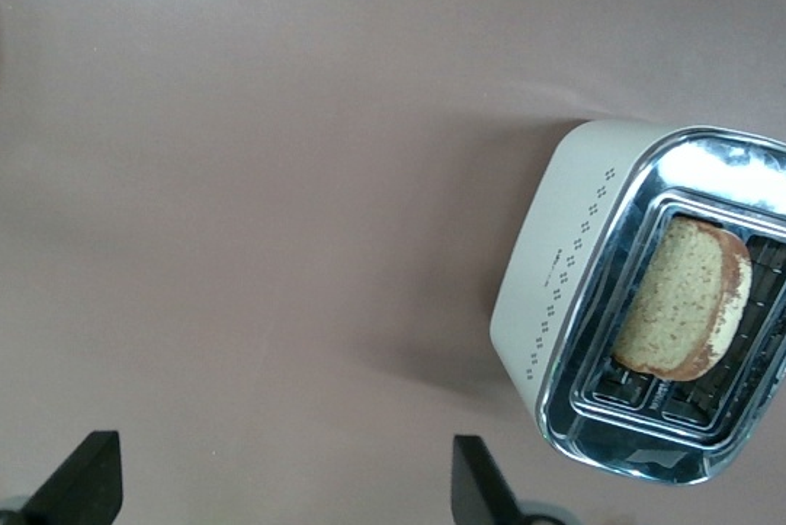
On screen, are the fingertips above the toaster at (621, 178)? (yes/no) No
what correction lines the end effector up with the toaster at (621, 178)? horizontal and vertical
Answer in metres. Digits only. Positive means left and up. (-0.207, +0.078)
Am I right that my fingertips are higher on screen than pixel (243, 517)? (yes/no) Yes
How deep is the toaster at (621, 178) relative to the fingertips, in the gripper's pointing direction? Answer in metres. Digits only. 0.217
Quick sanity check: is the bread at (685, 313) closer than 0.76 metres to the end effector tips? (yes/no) Yes
